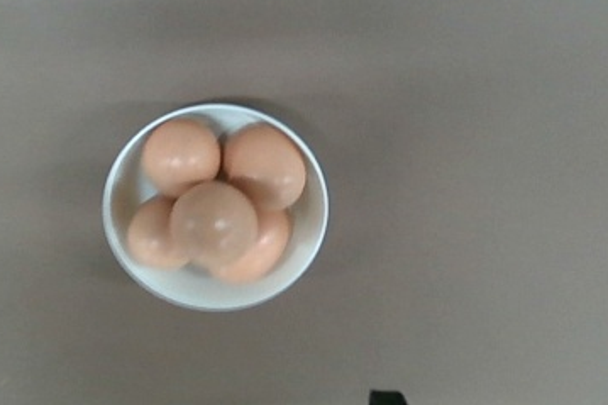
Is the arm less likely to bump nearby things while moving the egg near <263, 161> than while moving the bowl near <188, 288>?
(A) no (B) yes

(B) yes

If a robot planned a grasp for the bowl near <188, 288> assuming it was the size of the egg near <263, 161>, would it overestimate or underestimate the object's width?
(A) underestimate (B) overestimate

(A) underestimate

